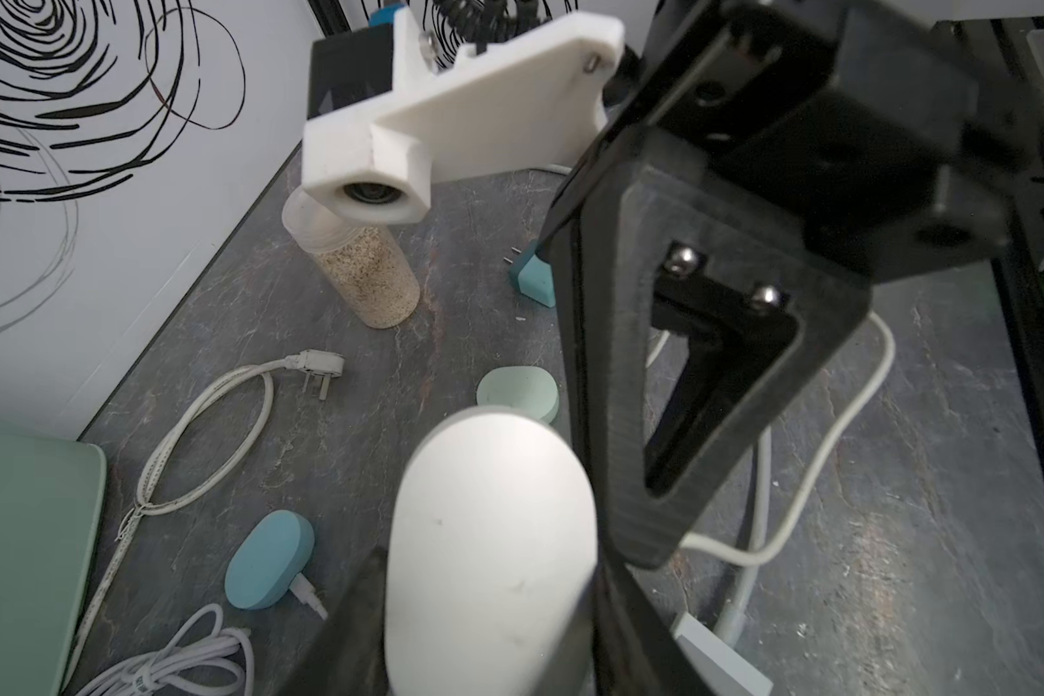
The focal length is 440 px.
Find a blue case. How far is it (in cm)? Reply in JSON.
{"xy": [270, 560], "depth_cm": 29.2}
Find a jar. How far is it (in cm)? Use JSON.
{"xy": [369, 274], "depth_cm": 35.0}
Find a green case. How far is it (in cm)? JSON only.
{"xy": [518, 390], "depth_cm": 31.4}
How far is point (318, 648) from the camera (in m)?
0.065
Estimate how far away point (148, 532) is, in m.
0.351
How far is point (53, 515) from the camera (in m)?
0.317
